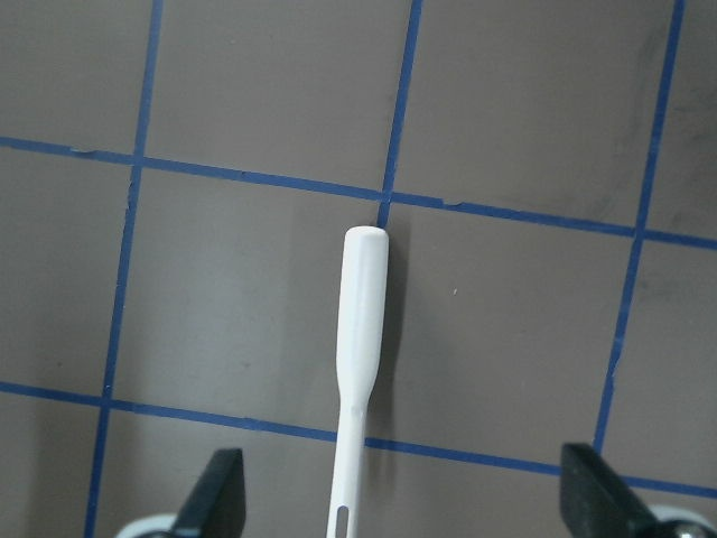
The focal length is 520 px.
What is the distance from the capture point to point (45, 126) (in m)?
0.496

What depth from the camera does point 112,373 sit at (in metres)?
0.515

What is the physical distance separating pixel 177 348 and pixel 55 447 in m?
0.164

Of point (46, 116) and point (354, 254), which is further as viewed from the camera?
point (46, 116)

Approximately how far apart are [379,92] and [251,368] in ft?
0.964

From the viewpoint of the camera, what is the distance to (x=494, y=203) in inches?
19.55

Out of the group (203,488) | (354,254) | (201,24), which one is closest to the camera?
(203,488)

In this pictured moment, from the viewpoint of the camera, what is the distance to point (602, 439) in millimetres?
510

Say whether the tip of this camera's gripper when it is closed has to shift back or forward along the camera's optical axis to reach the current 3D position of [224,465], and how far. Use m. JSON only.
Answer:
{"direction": "back", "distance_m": 0.027}

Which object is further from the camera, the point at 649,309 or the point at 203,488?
the point at 649,309

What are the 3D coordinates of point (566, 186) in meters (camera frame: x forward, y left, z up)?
(0.495, -0.192, 0.075)

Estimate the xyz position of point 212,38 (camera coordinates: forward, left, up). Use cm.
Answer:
(48.6, 14.4, 21.3)

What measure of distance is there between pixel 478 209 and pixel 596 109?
0.474 feet

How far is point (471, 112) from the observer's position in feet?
1.611

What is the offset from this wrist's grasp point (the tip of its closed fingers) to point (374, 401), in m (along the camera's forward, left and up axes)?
(0.351, 0.001, -0.075)

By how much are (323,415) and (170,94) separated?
1.123ft

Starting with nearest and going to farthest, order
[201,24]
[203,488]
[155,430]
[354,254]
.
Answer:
[203,488], [354,254], [201,24], [155,430]

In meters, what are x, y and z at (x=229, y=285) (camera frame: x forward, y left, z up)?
(0.505, 0.133, -0.019)

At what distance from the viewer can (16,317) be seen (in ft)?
1.681

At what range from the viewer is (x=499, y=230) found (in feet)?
1.635

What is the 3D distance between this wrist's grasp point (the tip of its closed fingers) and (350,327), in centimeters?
28.9

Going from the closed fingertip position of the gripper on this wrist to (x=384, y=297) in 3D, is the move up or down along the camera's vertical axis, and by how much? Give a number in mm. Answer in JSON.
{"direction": "up", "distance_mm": 32}

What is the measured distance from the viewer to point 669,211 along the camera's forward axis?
19.49 inches

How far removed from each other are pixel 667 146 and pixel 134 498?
627mm

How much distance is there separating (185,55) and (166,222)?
0.521 feet

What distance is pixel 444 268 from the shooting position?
50.1 centimetres

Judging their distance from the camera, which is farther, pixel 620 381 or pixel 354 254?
pixel 620 381
